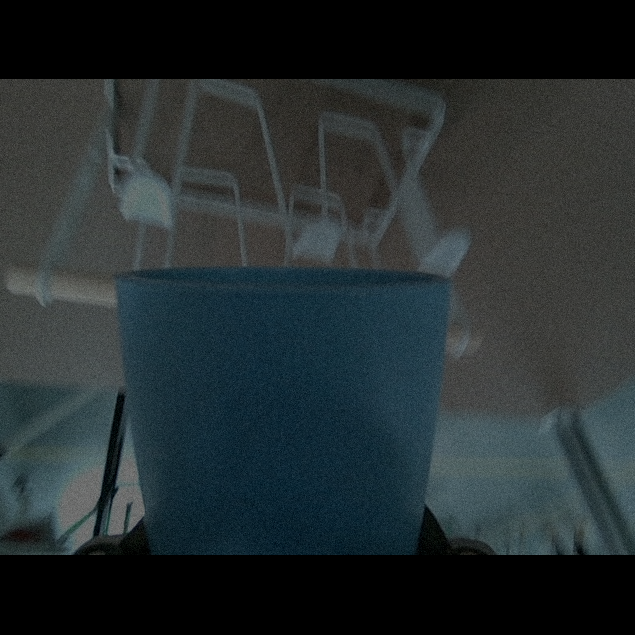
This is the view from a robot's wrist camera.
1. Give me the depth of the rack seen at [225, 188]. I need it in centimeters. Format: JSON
{"result_cm": 37.9}
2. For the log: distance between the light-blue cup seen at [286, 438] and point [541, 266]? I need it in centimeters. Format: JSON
{"result_cm": 49.0}
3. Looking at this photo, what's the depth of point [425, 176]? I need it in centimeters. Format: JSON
{"result_cm": 39.3}
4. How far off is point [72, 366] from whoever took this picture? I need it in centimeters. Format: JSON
{"result_cm": 55.2}
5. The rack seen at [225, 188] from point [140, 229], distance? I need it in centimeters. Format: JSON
{"result_cm": 8.5}
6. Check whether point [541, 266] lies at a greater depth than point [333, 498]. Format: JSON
{"result": true}
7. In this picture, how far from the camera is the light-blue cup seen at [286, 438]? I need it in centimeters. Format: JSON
{"result_cm": 8.3}
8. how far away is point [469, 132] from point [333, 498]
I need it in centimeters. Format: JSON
{"result_cm": 34.9}
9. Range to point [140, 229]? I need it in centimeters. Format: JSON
{"result_cm": 40.0}
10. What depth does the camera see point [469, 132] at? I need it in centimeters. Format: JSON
{"result_cm": 36.5}
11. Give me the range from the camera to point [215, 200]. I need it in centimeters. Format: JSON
{"result_cm": 38.7}
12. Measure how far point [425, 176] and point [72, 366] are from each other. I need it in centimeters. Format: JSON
{"result_cm": 44.9}
